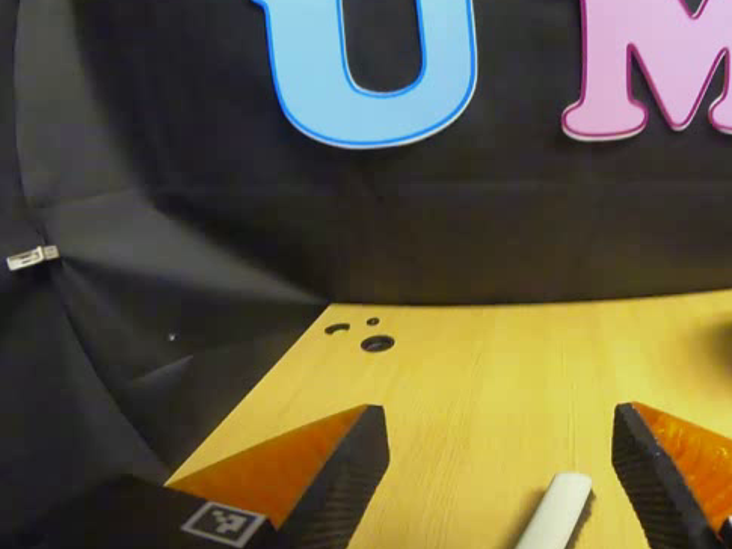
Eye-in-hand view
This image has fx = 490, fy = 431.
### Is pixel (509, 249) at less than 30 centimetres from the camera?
no

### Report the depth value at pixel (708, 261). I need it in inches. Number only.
22.6

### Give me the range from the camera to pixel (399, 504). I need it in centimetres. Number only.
43.0

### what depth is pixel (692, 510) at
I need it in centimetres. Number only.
8.0

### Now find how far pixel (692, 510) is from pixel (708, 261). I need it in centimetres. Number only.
65.6

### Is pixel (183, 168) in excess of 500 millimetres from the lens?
yes

